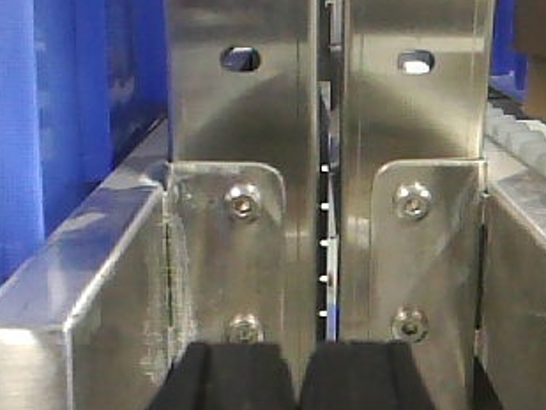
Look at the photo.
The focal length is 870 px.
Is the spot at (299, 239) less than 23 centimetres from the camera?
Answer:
no
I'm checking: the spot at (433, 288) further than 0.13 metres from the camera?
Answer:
yes
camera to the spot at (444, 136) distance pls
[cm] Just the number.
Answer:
26.6
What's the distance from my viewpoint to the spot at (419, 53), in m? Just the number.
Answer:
0.260
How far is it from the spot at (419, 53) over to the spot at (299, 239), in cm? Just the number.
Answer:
7.8
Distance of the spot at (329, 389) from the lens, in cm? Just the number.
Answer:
9.4
